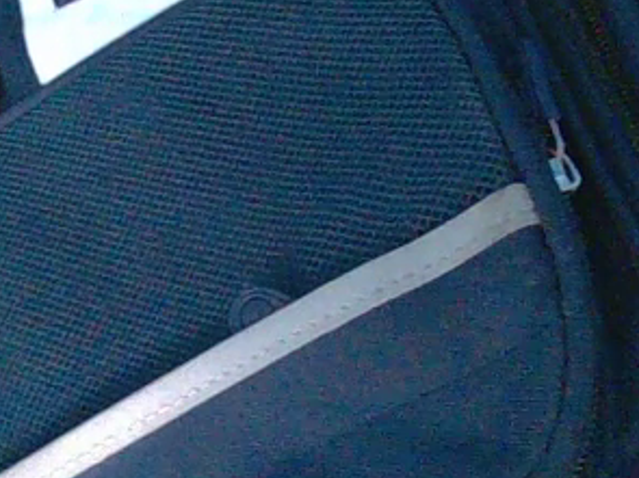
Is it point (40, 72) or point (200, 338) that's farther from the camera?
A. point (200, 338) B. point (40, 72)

B

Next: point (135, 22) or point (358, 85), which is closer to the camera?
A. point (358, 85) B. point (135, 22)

A

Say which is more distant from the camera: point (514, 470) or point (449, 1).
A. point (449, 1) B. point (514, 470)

A

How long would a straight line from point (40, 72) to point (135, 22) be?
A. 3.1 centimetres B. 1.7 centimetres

A

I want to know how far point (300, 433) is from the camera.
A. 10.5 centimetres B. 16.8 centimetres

B

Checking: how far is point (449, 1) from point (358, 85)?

2.6 centimetres

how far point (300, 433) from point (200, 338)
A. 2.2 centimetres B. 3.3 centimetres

B

